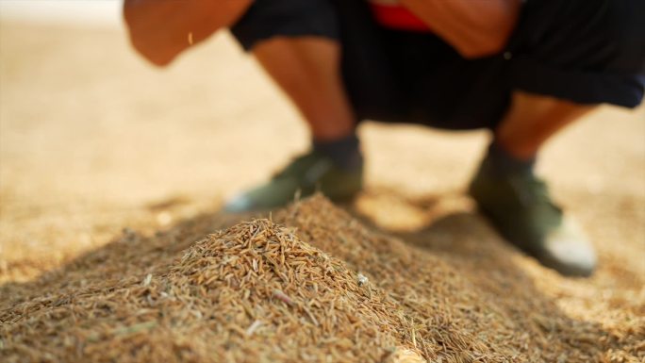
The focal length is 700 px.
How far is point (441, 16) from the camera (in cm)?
101.1
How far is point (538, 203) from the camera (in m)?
1.150
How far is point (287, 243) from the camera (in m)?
0.797
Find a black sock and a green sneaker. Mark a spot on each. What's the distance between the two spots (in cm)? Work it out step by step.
Black sock: at (341, 151), depth ≈ 120.0 cm
Green sneaker: at (301, 183), depth ≈ 119.8 cm
Gap across the image ≈ 8.8 cm
Depth gap = 120.0 - 119.8 = 0.2 cm
Distance = √(gap across the image² + depth gap²) = √(8.8² + 0.2²) = 8.8 cm
